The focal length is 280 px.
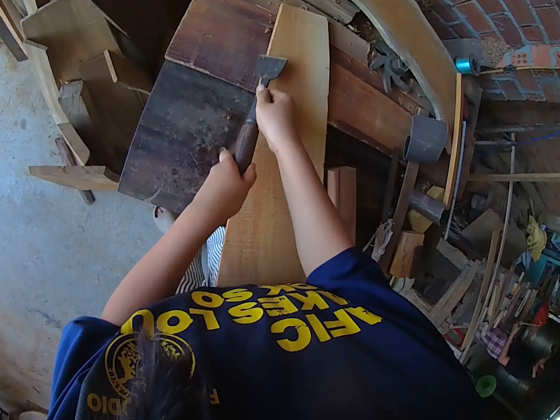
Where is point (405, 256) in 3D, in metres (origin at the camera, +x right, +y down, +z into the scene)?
(0.343, 0.132, 0.700)

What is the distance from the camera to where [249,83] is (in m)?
0.475

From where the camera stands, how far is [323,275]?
378 millimetres

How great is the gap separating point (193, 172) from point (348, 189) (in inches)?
12.49

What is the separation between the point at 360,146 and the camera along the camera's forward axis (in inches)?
25.44

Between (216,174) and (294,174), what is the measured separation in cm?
11.3

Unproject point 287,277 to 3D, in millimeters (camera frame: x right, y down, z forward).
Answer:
(19, 156, 634)

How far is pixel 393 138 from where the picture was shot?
24.00 inches

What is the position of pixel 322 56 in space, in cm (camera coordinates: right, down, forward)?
(8.9, -29.7, 48.0)

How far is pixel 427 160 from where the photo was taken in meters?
0.618

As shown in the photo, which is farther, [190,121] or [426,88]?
[426,88]

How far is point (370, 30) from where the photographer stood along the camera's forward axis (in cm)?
53.0

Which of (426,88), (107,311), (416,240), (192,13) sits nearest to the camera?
(107,311)

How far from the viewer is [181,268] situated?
34.1cm

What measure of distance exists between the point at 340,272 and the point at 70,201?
1.286 meters

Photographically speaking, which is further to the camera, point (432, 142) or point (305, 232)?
point (432, 142)

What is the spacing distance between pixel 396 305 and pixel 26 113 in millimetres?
1566

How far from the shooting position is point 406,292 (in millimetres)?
1732

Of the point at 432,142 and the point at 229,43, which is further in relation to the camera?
the point at 432,142

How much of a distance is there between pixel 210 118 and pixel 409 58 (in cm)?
44.5

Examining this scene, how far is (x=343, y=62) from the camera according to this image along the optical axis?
20.41 inches

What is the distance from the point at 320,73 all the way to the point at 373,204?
0.349 m

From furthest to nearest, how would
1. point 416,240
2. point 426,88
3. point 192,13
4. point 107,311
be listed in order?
point 416,240
point 426,88
point 192,13
point 107,311
